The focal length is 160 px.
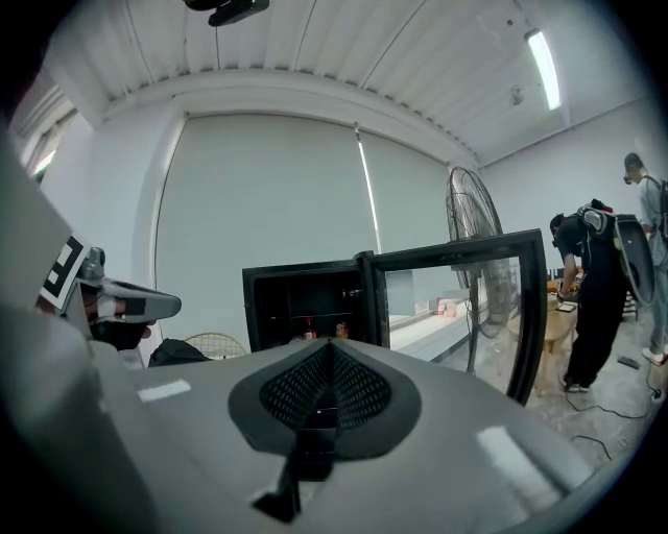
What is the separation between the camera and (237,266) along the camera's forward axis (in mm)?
976

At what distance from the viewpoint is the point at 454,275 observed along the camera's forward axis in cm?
27.3

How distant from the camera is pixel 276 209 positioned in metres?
1.09

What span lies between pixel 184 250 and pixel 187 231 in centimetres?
14.3

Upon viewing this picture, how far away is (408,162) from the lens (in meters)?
1.64

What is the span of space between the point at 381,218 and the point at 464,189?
1.82 meters

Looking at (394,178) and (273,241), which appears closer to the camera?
(273,241)

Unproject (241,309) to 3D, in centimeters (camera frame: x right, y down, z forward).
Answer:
(-59.8, 31.9, 95.8)

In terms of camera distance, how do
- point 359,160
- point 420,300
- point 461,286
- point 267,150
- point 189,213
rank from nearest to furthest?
point 461,286 → point 420,300 → point 189,213 → point 267,150 → point 359,160

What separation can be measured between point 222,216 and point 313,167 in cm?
82.9

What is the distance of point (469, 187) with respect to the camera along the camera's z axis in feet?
6.00

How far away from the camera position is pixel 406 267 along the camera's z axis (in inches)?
13.06

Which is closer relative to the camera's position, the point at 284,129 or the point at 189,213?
the point at 189,213

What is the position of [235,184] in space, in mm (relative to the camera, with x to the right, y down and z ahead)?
(-714, -589, 1008)

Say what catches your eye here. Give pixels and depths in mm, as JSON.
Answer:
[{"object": "bottle", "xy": [309, 333], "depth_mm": 662}]

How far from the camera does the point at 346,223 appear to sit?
4.149 feet

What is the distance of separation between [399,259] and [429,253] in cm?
6.7

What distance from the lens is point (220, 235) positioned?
0.95 meters
